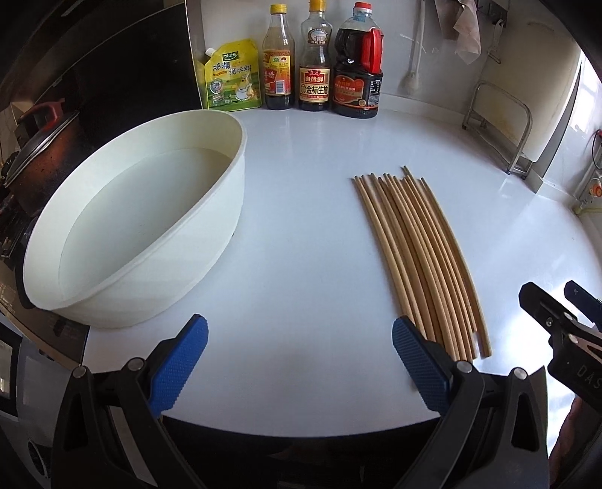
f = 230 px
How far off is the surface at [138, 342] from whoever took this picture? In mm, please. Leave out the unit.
150

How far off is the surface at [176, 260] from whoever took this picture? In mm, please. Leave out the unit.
130

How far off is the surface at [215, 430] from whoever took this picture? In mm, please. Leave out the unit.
117

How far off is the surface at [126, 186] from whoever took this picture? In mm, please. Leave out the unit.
240

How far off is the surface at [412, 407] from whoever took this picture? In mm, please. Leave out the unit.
125

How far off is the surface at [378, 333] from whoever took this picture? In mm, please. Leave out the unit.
162

